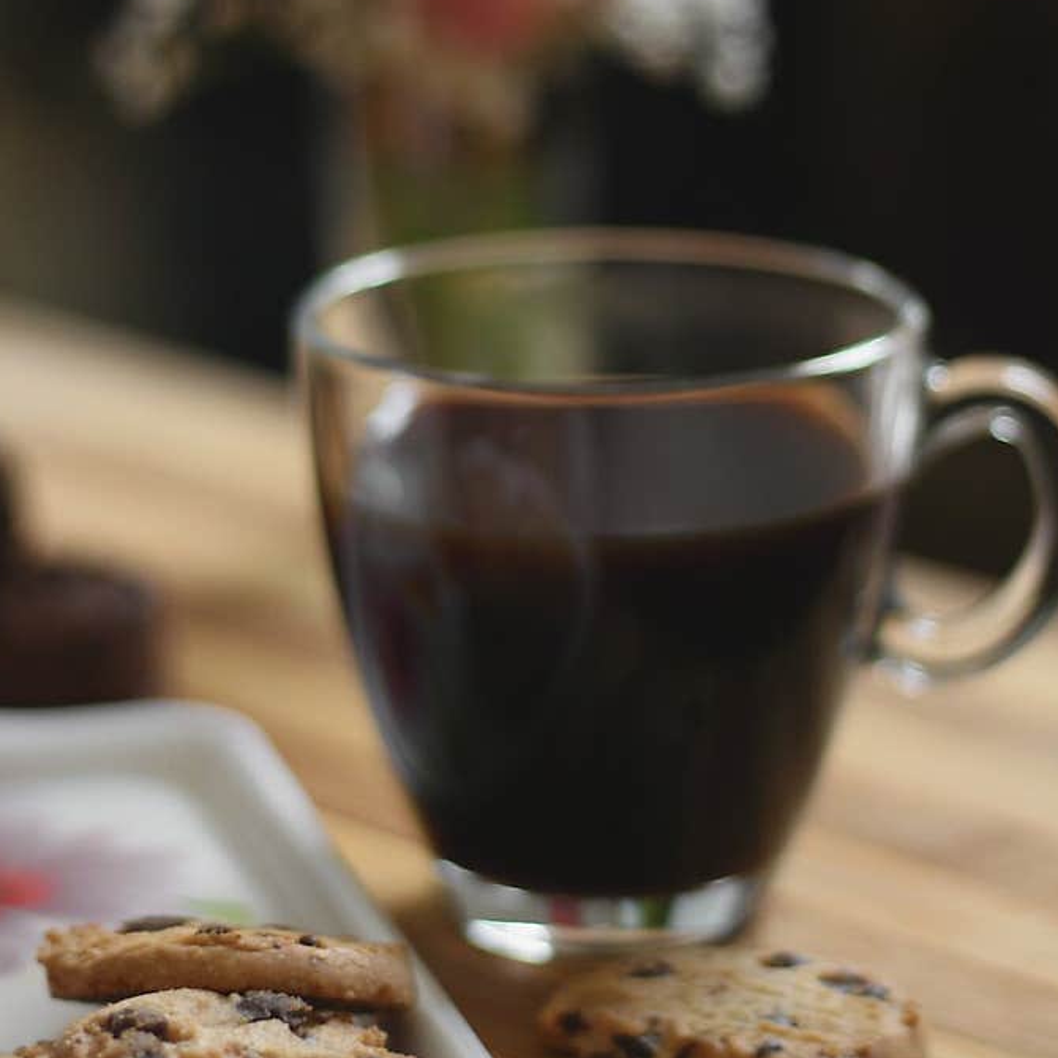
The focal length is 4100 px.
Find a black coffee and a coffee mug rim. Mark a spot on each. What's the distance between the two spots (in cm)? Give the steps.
Black coffee: pixel (605, 626), depth ≈ 59.0 cm
Coffee mug rim: pixel (634, 250), depth ≈ 66.7 cm
Difference across the image ≈ 5.8 cm
Depth difference = 66.7 - 59.0 = 7.7 cm
Straight-line distance = √(difference across the image² + depth difference²) = √(5.8² + 7.7²) = 9.6 cm
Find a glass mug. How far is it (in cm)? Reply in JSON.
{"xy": [645, 547], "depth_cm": 58.7}
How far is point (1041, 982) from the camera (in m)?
0.597
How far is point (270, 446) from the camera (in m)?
0.855
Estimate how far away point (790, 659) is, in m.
0.605
